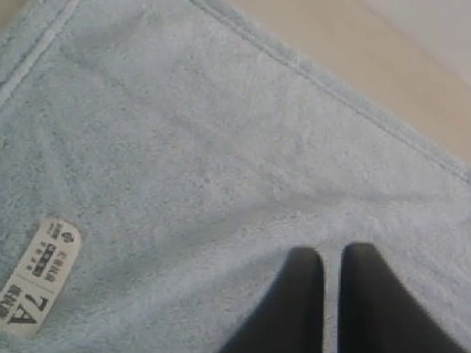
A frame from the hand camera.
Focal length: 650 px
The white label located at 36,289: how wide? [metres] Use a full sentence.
The real width of the white label located at 36,289 is roughly 0.021 m.

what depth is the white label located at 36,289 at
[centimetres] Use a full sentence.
From the lens, the white label located at 36,289 is about 28.0 cm away.

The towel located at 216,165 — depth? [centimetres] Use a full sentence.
The towel located at 216,165 appears at a camera distance of 39.7 cm.

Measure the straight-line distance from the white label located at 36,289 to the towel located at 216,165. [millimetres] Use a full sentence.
The straight-line distance between the white label located at 36,289 and the towel located at 216,165 is 138 mm.

